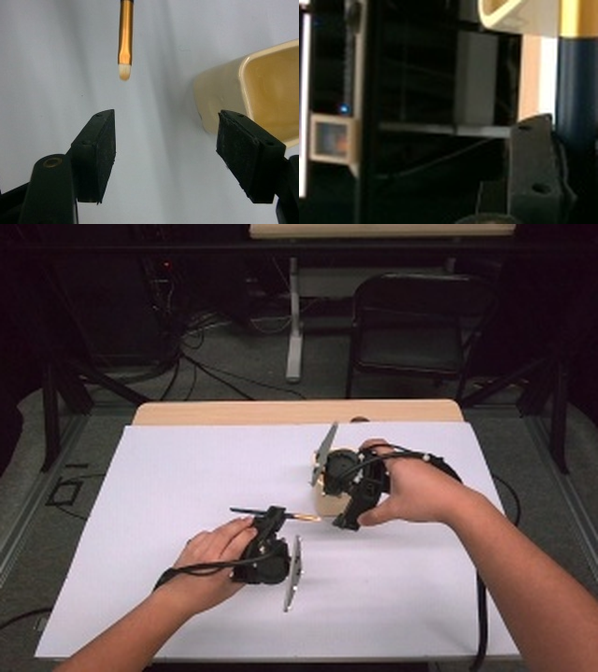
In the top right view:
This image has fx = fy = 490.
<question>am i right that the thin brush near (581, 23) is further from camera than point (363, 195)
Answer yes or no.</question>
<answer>no</answer>
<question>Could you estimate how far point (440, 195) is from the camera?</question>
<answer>6.2 ft</answer>
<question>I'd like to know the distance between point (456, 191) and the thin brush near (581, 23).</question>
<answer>6.1 ft</answer>
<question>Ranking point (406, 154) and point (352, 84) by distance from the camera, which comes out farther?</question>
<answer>point (406, 154)</answer>
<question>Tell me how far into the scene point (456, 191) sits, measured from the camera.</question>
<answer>6.2 ft</answer>
